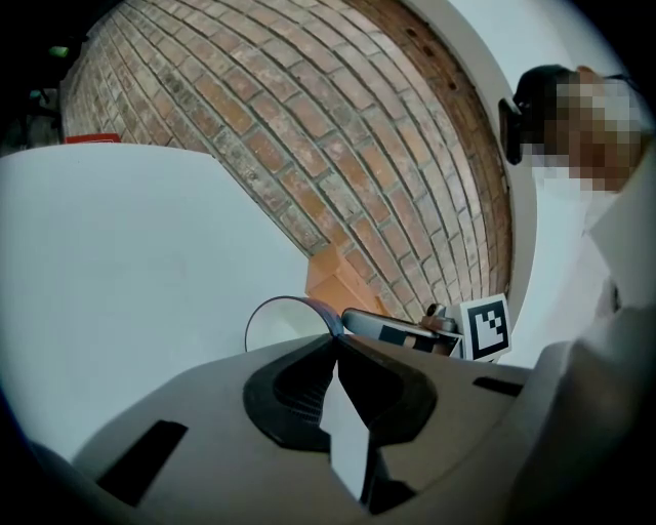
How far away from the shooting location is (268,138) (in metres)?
0.27

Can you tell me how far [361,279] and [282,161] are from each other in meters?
0.35

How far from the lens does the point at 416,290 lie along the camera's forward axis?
1.573ft

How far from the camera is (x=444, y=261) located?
0.44 meters

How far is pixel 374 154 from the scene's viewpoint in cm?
29.8

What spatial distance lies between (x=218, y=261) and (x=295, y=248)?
0.22 meters

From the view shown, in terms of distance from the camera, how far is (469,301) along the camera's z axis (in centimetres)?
11.4

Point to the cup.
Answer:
(278, 327)

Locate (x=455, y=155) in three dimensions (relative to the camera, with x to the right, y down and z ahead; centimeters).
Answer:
(33.6, -28.2, 29.8)

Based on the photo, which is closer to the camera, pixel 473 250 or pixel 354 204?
pixel 354 204

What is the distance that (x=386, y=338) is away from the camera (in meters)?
0.15

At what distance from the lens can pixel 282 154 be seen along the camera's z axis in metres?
0.28

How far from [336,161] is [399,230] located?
0.23 meters

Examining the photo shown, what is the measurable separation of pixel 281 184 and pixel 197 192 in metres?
0.18

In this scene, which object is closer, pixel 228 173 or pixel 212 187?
pixel 212 187

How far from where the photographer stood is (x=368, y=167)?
31.0 cm

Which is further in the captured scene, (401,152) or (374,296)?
(374,296)

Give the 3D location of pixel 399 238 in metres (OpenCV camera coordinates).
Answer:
(0.184, -0.059, 0.391)
